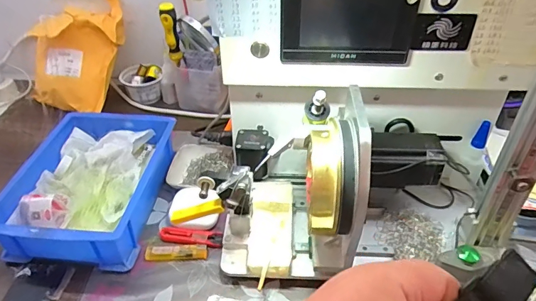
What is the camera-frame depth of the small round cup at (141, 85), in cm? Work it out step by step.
Edges: (118, 78), (161, 78)
Physical span parallel to the image plane: about 8.5 cm
Span in the image = 161 - 118 = 43 px
Focal length: about 400 px
Distance from the camera = focal length * physical span / span in the image = 400 * 8.5 / 43 = 79.1 cm
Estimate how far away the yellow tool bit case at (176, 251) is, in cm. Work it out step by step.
Edges: (144, 254), (208, 251)
Physical span parallel to the image plane: about 8.1 cm
Span in the image = sqrt((208 - 144)^2 + (254 - 251)^2) = 64 px
Distance from the camera = focal length * physical span / span in the image = 400 * 8.1 / 64 = 50.6 cm
